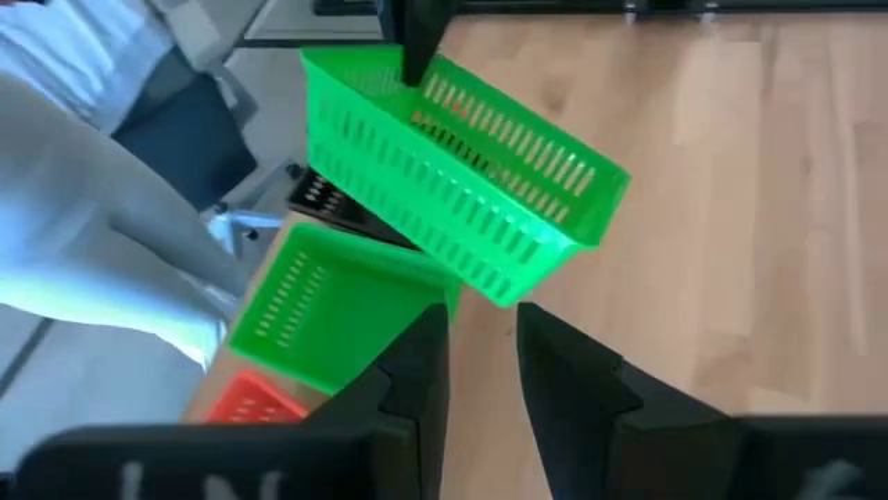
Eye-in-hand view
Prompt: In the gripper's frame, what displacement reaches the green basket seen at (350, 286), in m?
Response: You'd move 0.09 m left, 0.11 m down and 0.26 m forward.

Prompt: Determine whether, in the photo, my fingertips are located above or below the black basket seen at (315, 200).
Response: The fingertips appear below the black basket seen at (315, 200) in the photo.

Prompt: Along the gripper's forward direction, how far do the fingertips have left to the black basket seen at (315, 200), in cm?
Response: Still 31 cm.

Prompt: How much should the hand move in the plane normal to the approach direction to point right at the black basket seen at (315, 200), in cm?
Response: Aligning the claw with the black basket seen at (315, 200) in the end effector's frame takes 13 cm left and 5 cm down.

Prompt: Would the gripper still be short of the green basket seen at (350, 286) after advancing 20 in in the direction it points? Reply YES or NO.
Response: NO

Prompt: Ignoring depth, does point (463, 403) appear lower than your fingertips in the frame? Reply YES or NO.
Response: YES.

